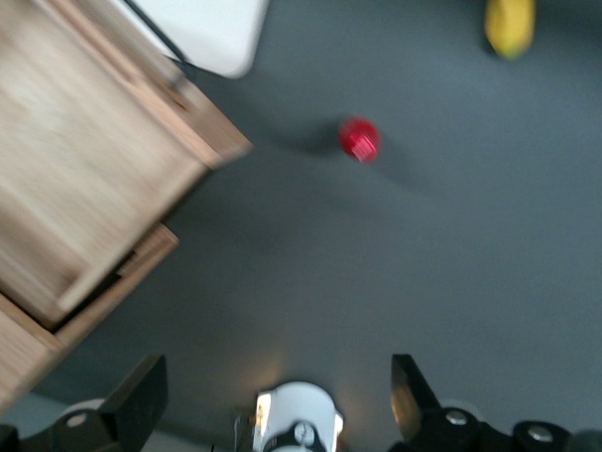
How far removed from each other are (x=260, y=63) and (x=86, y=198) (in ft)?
1.113

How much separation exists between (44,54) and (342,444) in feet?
2.855

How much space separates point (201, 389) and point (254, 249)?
353 millimetres

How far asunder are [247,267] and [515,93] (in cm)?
52.5

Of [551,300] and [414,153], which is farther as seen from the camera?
[551,300]

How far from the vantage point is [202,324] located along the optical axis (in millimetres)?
756

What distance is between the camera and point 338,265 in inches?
27.38

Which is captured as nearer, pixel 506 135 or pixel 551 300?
pixel 506 135

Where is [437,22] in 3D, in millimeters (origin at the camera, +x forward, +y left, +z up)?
(559, -200, 298)

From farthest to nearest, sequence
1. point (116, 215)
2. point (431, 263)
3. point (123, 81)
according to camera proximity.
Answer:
1. point (431, 263)
2. point (116, 215)
3. point (123, 81)

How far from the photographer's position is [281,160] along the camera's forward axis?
25.19 inches

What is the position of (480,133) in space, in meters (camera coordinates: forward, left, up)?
(0.605, -0.284, 0.146)

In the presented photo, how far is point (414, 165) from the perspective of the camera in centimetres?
62.8

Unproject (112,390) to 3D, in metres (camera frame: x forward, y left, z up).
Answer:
(0.828, 0.415, -0.363)

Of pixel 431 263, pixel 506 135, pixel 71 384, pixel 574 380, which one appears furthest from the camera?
pixel 71 384

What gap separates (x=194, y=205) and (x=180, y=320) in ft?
0.804

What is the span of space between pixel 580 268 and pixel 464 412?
72.8 cm

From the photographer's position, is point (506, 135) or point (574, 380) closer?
point (506, 135)

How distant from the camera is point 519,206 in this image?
2.096 ft

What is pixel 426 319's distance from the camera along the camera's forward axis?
0.720 metres

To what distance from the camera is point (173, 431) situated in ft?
2.808

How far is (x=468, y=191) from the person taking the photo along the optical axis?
2.087 feet

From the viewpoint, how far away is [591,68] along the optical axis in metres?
0.565
